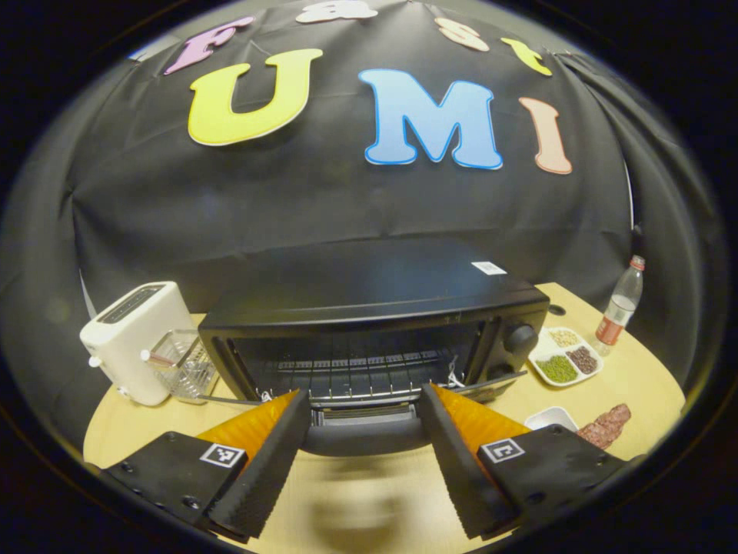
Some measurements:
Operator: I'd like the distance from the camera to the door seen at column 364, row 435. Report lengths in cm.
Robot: 12.3 centimeters
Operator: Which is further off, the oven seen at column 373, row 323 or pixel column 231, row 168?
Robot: pixel column 231, row 168
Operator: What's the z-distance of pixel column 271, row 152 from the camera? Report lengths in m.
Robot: 0.405 meters
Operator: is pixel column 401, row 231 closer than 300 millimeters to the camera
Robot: no
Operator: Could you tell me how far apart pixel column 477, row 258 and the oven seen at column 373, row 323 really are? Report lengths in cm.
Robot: 19.9 centimeters
